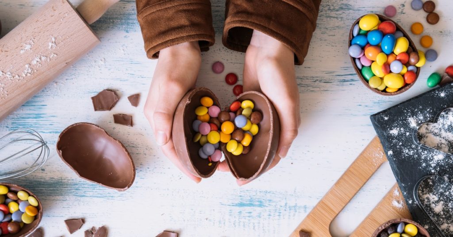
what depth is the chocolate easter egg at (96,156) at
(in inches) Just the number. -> 26.5
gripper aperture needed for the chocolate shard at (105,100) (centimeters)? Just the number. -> 2.6
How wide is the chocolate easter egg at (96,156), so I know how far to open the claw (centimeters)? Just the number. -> 6.2
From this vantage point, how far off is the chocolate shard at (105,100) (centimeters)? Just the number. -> 68.1
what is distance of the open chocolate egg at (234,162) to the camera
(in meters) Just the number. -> 0.613
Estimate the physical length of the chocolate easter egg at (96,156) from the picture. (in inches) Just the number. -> 4.2
